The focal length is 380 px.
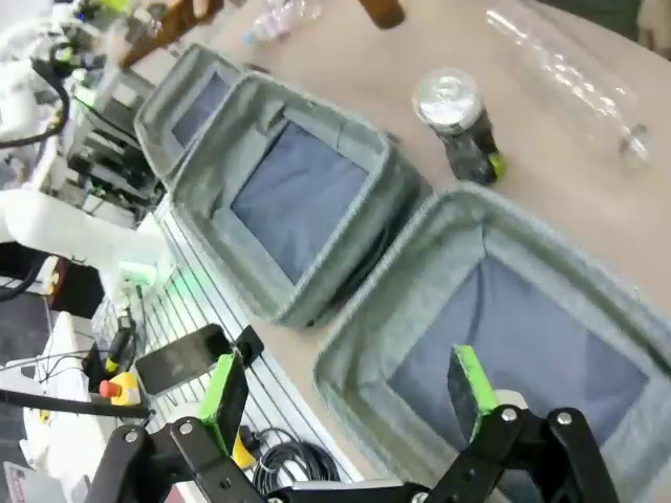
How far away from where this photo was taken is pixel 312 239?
1.521 ft

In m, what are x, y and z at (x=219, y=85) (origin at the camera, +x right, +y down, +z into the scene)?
(-0.238, -0.354, 0.697)

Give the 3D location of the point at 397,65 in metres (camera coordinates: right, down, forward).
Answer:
(0.085, -0.271, 0.482)

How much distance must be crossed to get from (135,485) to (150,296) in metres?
0.846

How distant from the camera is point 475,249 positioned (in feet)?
1.137

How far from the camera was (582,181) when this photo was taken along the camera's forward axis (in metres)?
0.321

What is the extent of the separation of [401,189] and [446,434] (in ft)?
0.779

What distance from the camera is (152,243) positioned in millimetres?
848

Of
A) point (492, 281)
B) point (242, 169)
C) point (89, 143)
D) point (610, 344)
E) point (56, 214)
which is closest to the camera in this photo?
point (610, 344)

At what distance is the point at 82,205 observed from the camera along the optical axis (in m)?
1.984

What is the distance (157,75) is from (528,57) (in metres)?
2.334

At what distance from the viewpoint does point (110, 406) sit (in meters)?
0.539

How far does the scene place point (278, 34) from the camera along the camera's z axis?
0.630m

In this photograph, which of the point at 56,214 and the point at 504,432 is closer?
the point at 504,432

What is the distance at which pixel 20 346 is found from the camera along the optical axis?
7.883 feet

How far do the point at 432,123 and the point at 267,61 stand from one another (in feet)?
1.630

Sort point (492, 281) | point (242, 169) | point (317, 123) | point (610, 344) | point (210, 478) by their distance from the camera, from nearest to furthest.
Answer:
1. point (210, 478)
2. point (610, 344)
3. point (492, 281)
4. point (317, 123)
5. point (242, 169)

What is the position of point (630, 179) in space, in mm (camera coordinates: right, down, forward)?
(292, -79, 294)

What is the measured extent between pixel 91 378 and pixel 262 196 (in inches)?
29.03

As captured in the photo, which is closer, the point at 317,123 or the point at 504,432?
the point at 504,432

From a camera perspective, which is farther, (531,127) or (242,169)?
(242,169)

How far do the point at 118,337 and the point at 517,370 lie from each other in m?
0.847

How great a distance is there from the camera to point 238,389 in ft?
0.413
